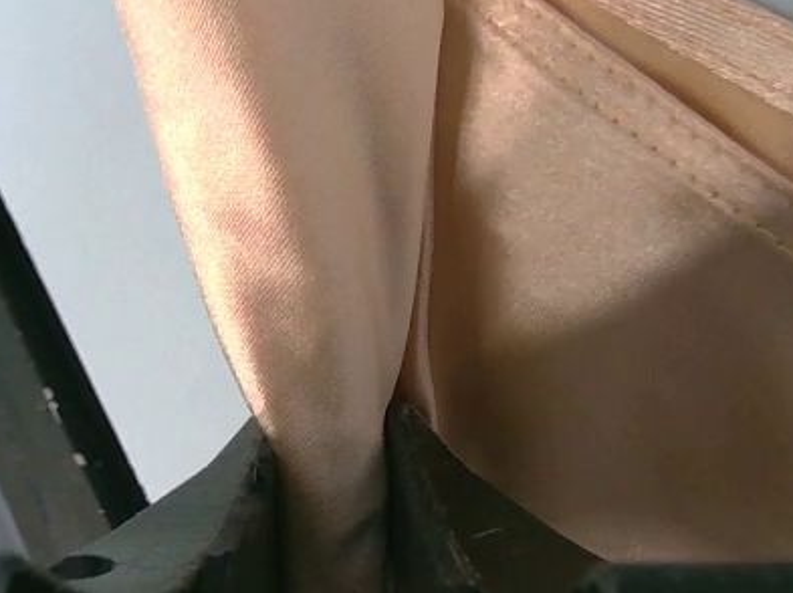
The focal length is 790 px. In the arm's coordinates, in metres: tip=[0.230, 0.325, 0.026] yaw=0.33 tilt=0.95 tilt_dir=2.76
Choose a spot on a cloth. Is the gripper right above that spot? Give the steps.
Cloth: at (505, 176)
Going straight down, the gripper lands at: (382, 396)
Error right in the image ≈ 0.029 m
Error up in the image ≈ 0.046 m
Image right, in the arm's axes = (cos(yaw), sin(yaw)) = (cos(0.33), sin(0.33)) = (0.946, 0.324)
Image up, in the arm's axes = (-sin(yaw), cos(yaw)) = (-0.324, 0.946)
Move = error right * image right + error up * image up = 0.029 * (0.946, 0.324) + 0.046 * (-0.324, 0.946) = (0.013, 0.053) m
Target = tip + move = (0.230, 0.325) + (0.013, 0.053) = (0.243, 0.378) m
Length of the move = sqrt(0.013^2 + 0.053^2) = 0.055 m
Lined up (within 0.02 m)? 0.055 >= 0.02, so no
